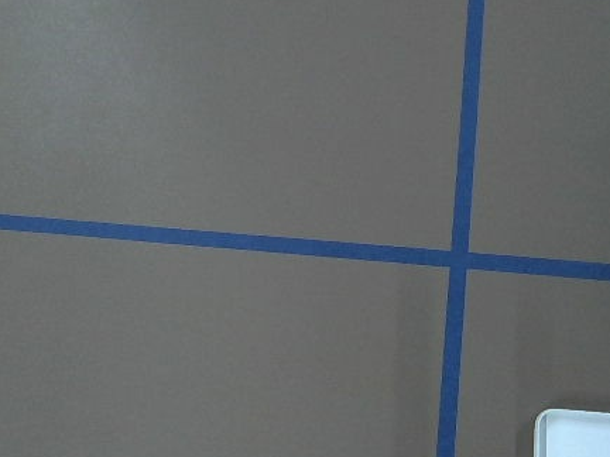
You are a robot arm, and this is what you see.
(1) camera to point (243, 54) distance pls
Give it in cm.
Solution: Maybe 43.6 cm.
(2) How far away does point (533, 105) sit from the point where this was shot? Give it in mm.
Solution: Somewhere near 407 mm.
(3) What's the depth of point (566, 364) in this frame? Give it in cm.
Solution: I'd estimate 37.1 cm.
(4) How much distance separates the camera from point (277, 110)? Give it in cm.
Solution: Somewhere near 42.4 cm.
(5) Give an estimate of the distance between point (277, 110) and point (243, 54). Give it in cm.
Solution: They're about 4.6 cm apart.
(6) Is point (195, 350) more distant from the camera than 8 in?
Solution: Yes.
